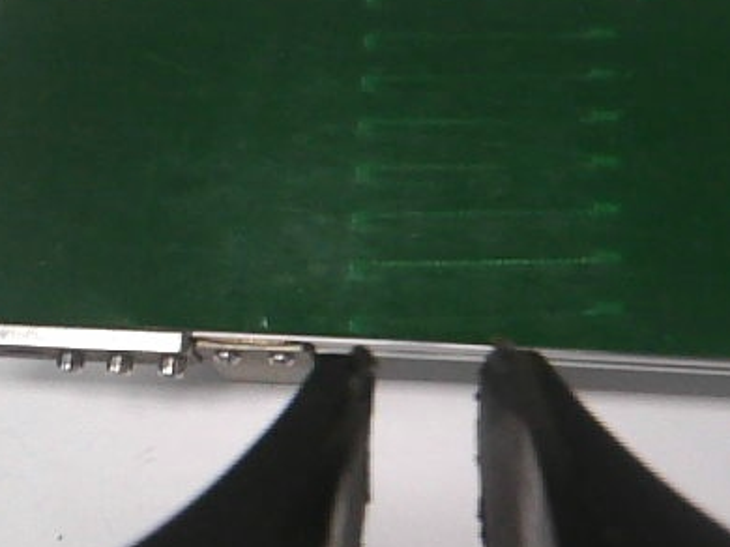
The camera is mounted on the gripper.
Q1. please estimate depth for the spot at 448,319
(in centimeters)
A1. 26.4 cm.

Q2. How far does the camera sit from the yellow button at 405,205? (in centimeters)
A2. I can't see the yellow button here.

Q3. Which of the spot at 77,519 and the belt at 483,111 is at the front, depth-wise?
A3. The belt at 483,111.

